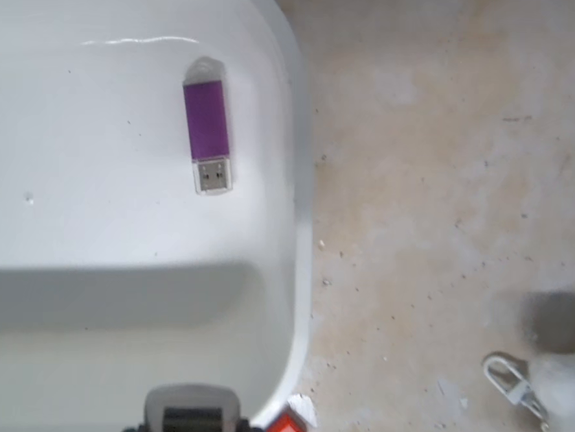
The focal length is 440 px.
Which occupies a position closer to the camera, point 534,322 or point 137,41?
point 137,41

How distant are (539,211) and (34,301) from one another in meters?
0.235

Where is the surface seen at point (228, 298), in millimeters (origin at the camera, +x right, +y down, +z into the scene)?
(-29, 36, 207)

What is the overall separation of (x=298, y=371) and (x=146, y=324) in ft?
0.285

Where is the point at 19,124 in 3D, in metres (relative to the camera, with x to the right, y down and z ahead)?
(-0.120, -0.039, 0.174)

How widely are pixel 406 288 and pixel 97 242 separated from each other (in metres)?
0.146

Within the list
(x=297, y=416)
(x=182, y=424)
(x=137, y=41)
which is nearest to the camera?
(x=182, y=424)

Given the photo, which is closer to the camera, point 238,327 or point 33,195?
point 33,195

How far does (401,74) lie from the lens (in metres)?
0.205

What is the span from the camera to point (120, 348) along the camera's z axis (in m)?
0.201

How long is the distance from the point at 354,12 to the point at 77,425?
0.197 metres

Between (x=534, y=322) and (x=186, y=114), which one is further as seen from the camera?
(x=534, y=322)

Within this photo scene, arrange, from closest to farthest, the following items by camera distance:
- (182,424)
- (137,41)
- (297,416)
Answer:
(182,424) → (137,41) → (297,416)

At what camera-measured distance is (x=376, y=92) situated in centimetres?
20.5

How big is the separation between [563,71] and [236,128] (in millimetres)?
137

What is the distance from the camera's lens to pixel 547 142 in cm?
22.2

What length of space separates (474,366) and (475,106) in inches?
4.46

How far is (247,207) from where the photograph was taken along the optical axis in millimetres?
201

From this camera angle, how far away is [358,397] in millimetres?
232

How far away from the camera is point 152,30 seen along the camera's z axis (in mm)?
173

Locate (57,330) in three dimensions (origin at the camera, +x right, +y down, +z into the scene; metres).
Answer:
(-0.112, 0.053, 0.195)

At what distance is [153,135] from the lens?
0.186 m

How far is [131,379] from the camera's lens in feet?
0.638
